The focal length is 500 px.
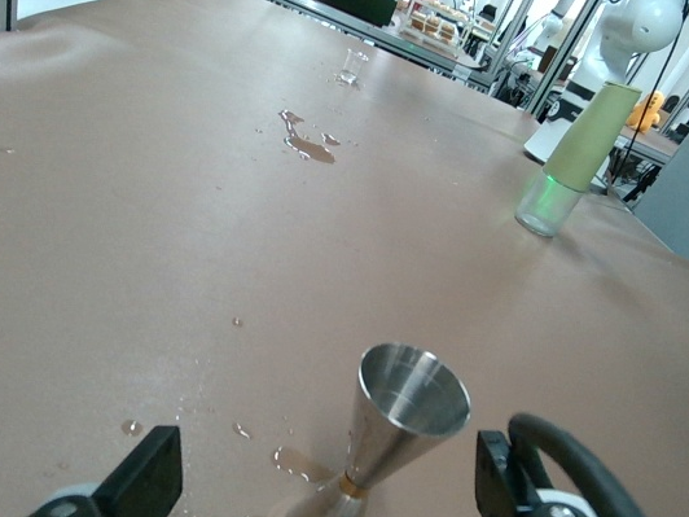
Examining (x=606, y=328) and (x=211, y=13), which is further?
(x=211, y=13)

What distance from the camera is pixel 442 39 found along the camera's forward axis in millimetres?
2521

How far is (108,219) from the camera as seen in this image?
40.5 centimetres

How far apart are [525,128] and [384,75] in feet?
1.580

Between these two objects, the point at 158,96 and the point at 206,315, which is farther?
the point at 158,96

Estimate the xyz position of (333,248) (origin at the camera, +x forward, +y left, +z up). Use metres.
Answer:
(0.499, 0.011, 0.010)

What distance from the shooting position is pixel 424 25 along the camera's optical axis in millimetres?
2514

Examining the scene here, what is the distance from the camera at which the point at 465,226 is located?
0.678 m

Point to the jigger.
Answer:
[394, 446]

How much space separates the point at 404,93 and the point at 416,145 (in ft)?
1.302

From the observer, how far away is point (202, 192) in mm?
495

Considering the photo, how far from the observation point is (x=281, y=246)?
0.466 m

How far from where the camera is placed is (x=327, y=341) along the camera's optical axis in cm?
38.2

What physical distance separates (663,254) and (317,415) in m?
0.876

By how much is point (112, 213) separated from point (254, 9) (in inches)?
47.41

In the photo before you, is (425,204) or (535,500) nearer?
(535,500)

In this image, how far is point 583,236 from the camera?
0.833 meters

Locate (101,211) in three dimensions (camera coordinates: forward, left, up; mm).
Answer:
(412, 197, 38)
